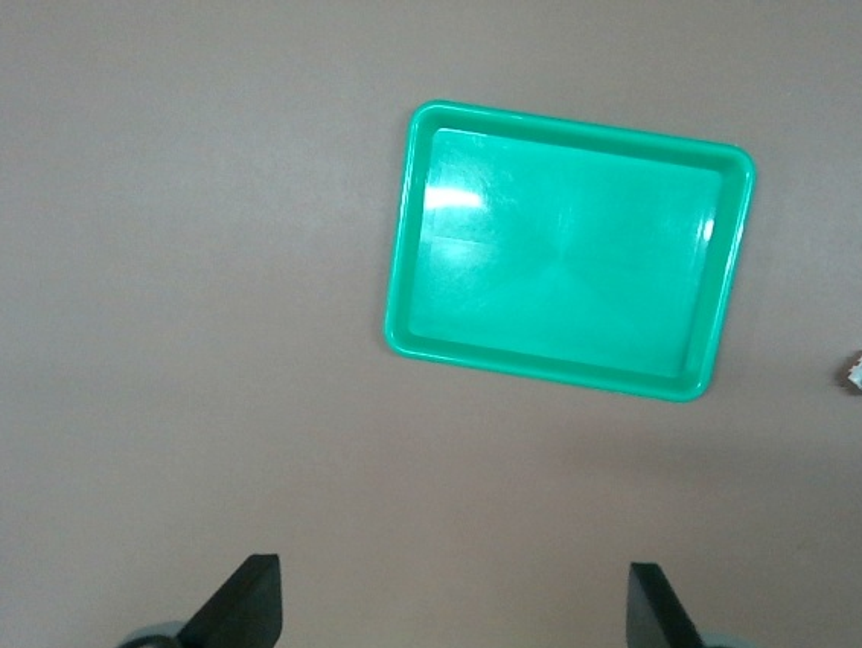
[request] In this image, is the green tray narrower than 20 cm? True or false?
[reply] false
